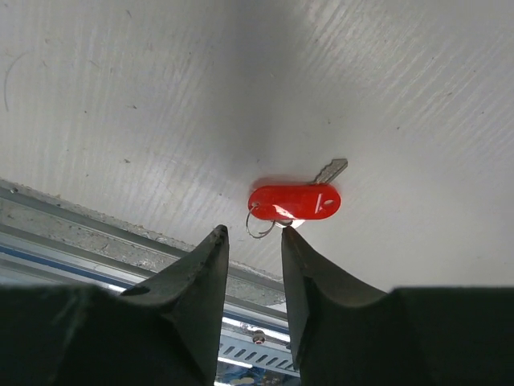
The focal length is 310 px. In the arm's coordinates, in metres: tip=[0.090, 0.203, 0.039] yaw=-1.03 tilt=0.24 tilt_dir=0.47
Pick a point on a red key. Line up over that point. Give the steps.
Red key: at (274, 201)
Spot straight below the gripper: (254, 208)
Offset right in the picture ≈ 0.010 m
Offset up in the picture ≈ 0.005 m
Picture right, in the arm's axes = (cos(yaw), sin(yaw)) = (cos(-1.03), sin(-1.03)) = (0.515, -0.857)
Picture up, in the arm's axes = (-sin(yaw), cos(yaw)) = (0.857, 0.515)
Move = offset right · picture right + offset up · picture up = 0.010 · (0.515, -0.857) + 0.005 · (0.857, 0.515) = (0.009, -0.006) m
New position = tip + move = (0.090, 0.203) + (0.009, -0.006) = (0.099, 0.197) m
Distance to move = √(0.009² + (-0.006)²) = 0.011 m
Already lined up (within 0.02 m)? 0.011 < 0.02, so yes
